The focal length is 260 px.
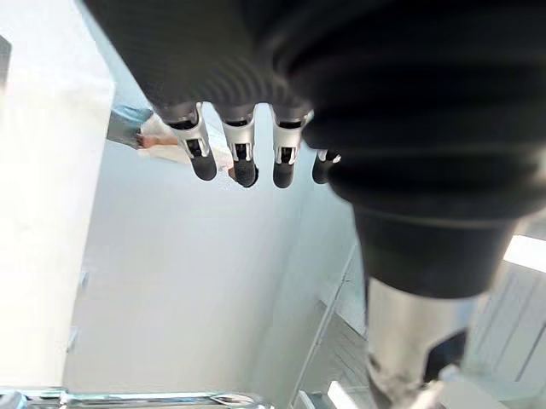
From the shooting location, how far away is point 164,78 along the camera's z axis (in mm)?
86

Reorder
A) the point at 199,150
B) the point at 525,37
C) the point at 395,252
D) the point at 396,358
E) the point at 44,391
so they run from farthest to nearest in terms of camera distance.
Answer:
the point at 44,391
the point at 199,150
the point at 396,358
the point at 395,252
the point at 525,37

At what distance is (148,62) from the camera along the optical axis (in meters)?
0.081

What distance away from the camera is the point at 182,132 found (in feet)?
0.475

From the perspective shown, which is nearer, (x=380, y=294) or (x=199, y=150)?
(x=380, y=294)

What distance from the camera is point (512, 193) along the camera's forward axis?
0.058 meters

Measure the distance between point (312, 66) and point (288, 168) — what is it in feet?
0.429

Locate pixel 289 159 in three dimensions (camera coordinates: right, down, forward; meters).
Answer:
(0.005, -0.034, 0.168)

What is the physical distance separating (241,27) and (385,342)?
0.368 feet

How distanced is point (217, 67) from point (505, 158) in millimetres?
78

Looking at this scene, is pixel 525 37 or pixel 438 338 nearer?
pixel 525 37

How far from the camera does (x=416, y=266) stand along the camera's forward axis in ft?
0.227

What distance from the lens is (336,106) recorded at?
0.062m

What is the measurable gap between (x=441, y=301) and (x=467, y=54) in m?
0.066

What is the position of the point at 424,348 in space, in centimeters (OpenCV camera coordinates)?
(5.0, 4.8, 9.2)

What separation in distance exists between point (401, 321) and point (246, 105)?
0.311 feet

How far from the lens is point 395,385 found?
3.83 inches

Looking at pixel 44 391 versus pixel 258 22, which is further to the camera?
pixel 44 391

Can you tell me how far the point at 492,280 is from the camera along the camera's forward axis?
0.073m

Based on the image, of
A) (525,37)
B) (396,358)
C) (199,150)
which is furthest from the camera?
(199,150)

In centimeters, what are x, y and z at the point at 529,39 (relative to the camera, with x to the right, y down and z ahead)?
(4.5, -3.1, 4.7)

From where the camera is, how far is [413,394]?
0.095 metres
